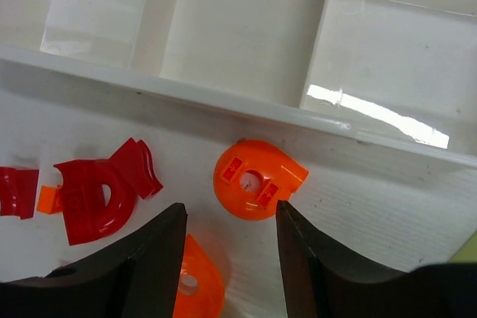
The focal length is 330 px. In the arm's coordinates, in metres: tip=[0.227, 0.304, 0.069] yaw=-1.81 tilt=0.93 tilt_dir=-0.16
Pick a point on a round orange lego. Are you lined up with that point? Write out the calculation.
Round orange lego: at (257, 181)
Where the gripper would land if lowered straight down: (241, 203)
Offset right in the picture ~ 0.010 m
Offset up in the picture ~ 0.013 m
Picture right, in the arm's axes = (cos(yaw), sin(yaw)) = (cos(-1.81), sin(-1.81)) = (-0.237, -0.972)
Picture up, in the arm's axes = (-sin(yaw), cos(yaw)) = (0.972, -0.237)
Move = offset right * picture right + offset up * picture up = 0.010 * (-0.237, -0.972) + 0.013 * (0.972, -0.237) = (0.010, -0.013) m
New position = tip + move = (0.227, 0.304) + (0.010, -0.013) = (0.237, 0.291) m
Length of the move = sqrt(0.010**2 + (-0.013)**2) = 0.016 m
Lined up (within 0.02 m)? 0.016 < 0.02, so yes
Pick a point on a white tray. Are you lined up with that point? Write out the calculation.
White tray: at (224, 102)
Where the gripper would land if lowered straight down: (241, 203)
Offset right in the picture ~ 0.001 m
Offset up in the picture ~ 0.043 m
Picture right, in the arm's axes = (cos(yaw), sin(yaw)) = (cos(-1.81), sin(-1.81)) = (-0.237, -0.972)
Picture up, in the arm's axes = (-sin(yaw), cos(yaw)) = (0.972, -0.237)
Move = offset right * picture right + offset up * picture up = 0.001 * (-0.237, -0.972) + 0.043 * (0.972, -0.237) = (0.042, -0.011) m
New position = tip + move = (0.227, 0.304) + (0.042, -0.011) = (0.269, 0.293) m
Length of the move = sqrt(0.042**2 + (-0.011)**2) = 0.043 m
Lined up (within 0.02 m)? 0.043 >= 0.02, so no
